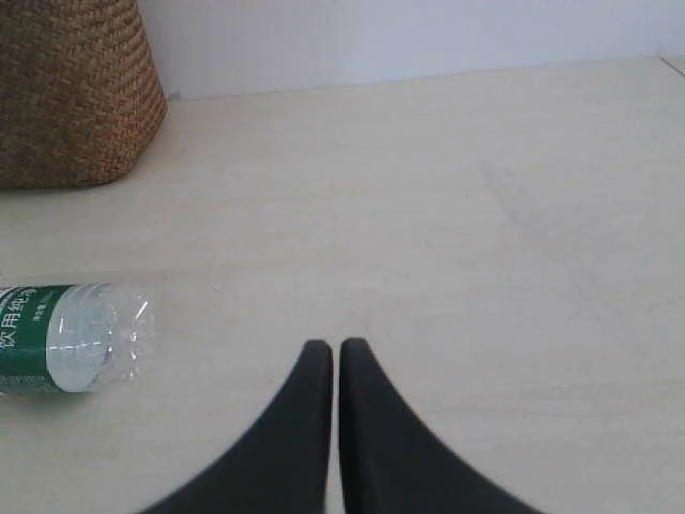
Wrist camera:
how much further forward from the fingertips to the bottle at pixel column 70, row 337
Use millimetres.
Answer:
140 millimetres
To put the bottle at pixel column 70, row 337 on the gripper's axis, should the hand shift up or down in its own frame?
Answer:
down
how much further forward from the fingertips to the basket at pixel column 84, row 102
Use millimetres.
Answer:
348 millimetres
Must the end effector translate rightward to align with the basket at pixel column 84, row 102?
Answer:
no
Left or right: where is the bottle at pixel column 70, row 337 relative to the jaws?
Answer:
left
